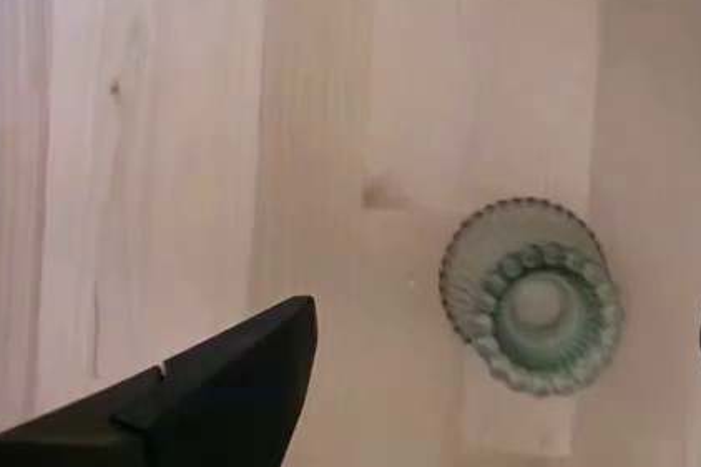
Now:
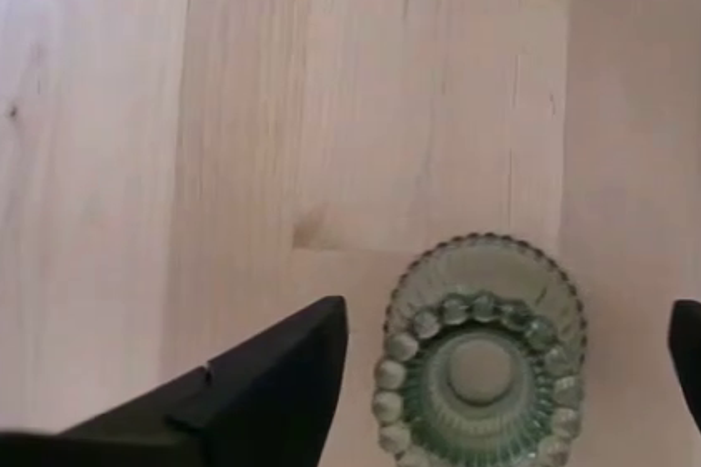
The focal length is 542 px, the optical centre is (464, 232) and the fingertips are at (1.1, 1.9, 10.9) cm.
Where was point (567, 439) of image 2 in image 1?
[606, 357]
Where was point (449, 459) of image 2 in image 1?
[517, 367]
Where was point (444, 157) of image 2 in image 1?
[487, 131]
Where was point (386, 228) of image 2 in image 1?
[440, 192]
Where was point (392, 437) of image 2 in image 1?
[487, 345]
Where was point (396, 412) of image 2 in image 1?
[489, 329]
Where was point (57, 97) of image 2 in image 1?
[153, 74]
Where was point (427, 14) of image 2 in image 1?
[476, 6]
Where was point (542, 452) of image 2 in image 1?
[591, 361]
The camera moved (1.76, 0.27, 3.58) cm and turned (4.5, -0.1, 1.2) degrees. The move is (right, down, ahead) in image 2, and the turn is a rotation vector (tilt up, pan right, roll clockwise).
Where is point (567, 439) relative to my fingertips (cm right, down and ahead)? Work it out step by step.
Same point in image 1: (606, 357)
Lens distortion: small
Corrected for the turn = (606, 357) rotated by (-4.5, 0.1, -1.2) degrees = (613, 400)
Shift in x = 613 - 567 = 46 px
Pixels from centre = 613 - 464 = 149 px
Depth = (focal length * move right - pixels from centre * move ahead) / shift = (542 * 1.76 - 149 * 3.58) / 46 = (953.92 - 533.42) / 46 = 420.5 / 46 = 9.1 cm
Right of the camera = (x - centre x) * depth / focal length = (567 - 464) * 9.1 / 542 = 1.7 cm
Down from the camera = (y - centre y) * depth / focal length = (439 - 232) * 9.1 / 542 = 3.5 cm
Offset = (right, down, depth) - fingertips = (1.7, 3.5, 9.1) - (1.1, 1.9, 10.9) = (0.6, 1.6, -1.8) cm
Between the fingers? yes
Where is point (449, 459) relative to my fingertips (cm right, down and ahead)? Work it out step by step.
Same point in image 1: (517, 367)
Lens distortion: small
Corrected for the turn = (517, 367) rotated by (-4.5, 0.1, -1.2) degrees = (523, 412)
Shift in x = 523 - 449 = 74 px
Pixels from centre = 523 - 464 = 59 px
Depth = (focal length * move right - pixels from centre * move ahead) / shift = (542 * 1.76 - 59 * 3.58) / 74 = (953.92 - 211.22) / 74 = 742.7 / 74 = 10.0 cm
Right of the camera = (x - centre x) * depth / focal length = (449 - 464) * 10.0 / 542 = -0.3 cm
Down from the camera = (y - centre y) * depth / focal length = (459 - 232) * 10.0 / 542 = 4.2 cm
Offset = (right, down, depth) - fingertips = (-0.3, 4.2, 10.0) - (1.1, 1.9, 10.9) = (-1.4, 2.3, -0.9) cm
Between the fingers? no
